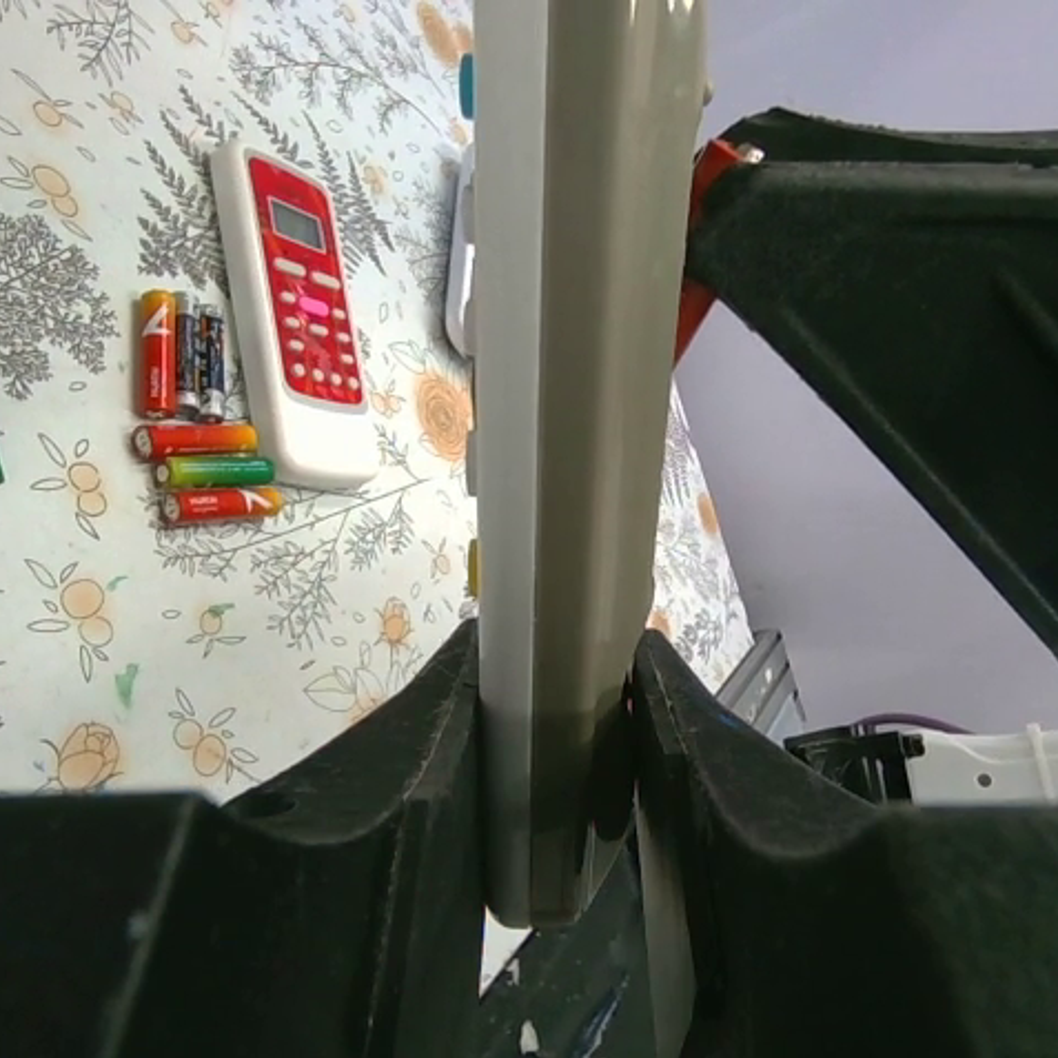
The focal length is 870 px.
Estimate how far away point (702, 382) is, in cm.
79.7
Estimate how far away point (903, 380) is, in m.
0.105
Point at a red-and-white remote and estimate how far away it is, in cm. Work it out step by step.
Pixel: (293, 320)
Edges: (264, 155), (322, 487)
Apparent size = √((322 − 264)² + (487 − 155)²) = 337 px
True size ≈ 13.1 cm
Distance from the camera = focal length × true size / apparent size = 870 × 13.1 / 337 = 33.8 cm
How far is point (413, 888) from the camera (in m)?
0.069
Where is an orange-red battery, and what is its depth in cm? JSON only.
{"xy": [156, 304], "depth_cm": 28.1}
